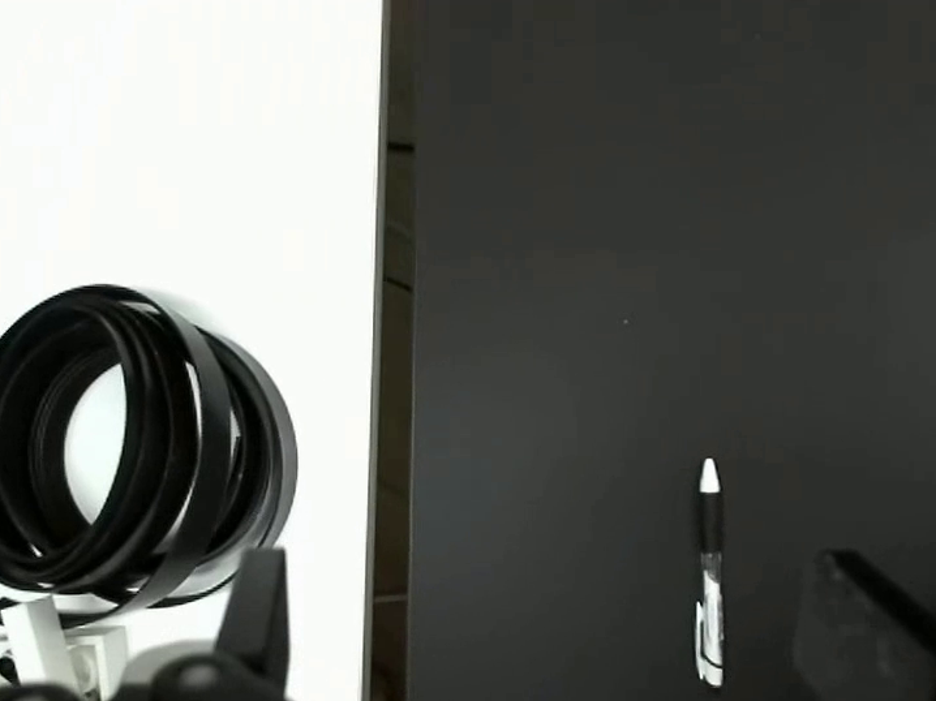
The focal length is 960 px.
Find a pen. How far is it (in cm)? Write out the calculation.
Location: (711, 499)
Endpoints: (709, 459), (709, 686)
Size in the image = 686 - 459 = 227 px
Physical size: about 13.1 cm
Distance = focal length * physical size / size in the image = 960 * 13.1 / 227 = 55.4 cm
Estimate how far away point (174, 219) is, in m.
0.652
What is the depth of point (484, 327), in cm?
57.9
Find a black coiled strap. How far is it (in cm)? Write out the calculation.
Location: (201, 493)
Endpoints: (94, 595), (160, 306)
Size in the image = sqrt((160 - 94)^2 + (595 - 306)^2) = 296 px
Physical size: about 18.9 cm
Distance = focal length * physical size / size in the image = 960 * 18.9 / 296 = 61.3 cm
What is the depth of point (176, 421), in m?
0.587
